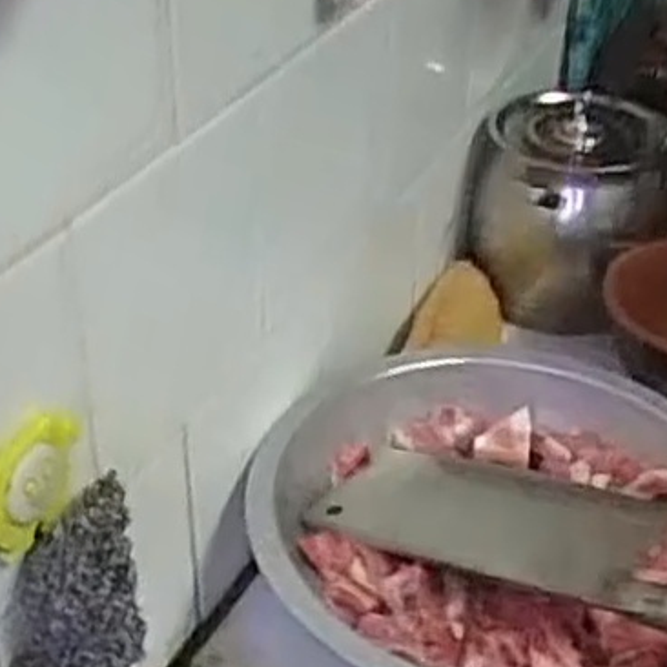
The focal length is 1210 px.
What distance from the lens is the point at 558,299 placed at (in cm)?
97.2

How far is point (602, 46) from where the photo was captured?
1271 millimetres

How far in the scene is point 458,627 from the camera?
65.1 cm

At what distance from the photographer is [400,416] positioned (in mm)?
778

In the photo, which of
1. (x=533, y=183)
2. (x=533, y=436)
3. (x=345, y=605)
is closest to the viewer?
(x=345, y=605)

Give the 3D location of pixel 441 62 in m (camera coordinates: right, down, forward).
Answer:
(0.095, -0.237, 1.068)

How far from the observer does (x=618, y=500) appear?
692 mm

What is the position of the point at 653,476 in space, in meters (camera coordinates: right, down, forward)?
(0.187, 0.084, 0.717)

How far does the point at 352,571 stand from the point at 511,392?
176 mm

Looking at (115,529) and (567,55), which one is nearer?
(115,529)

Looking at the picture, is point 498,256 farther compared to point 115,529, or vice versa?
point 498,256

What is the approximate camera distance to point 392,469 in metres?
0.750

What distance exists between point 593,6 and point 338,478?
0.653 metres

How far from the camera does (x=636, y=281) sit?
858mm

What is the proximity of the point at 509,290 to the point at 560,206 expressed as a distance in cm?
9.2

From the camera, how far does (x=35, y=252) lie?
446mm

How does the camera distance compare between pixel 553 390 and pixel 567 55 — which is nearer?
pixel 553 390

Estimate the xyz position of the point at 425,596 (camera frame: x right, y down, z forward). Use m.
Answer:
(0.049, 0.141, 0.646)

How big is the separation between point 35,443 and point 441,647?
0.907 ft

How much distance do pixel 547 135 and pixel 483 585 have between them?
0.435 metres

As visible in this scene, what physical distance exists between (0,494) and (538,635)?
309 millimetres

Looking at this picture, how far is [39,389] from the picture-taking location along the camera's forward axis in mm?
485

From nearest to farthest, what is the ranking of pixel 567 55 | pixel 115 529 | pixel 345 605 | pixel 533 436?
1. pixel 115 529
2. pixel 345 605
3. pixel 533 436
4. pixel 567 55
